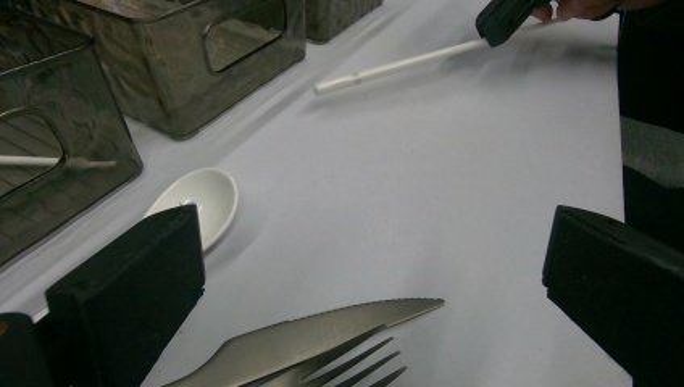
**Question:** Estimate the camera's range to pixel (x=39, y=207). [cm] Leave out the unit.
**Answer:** 16.2

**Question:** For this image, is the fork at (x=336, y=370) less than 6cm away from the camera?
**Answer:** no

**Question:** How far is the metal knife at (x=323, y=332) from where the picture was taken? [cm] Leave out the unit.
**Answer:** 15.0

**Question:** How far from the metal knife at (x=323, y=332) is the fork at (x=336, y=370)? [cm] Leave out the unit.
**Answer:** 1.6

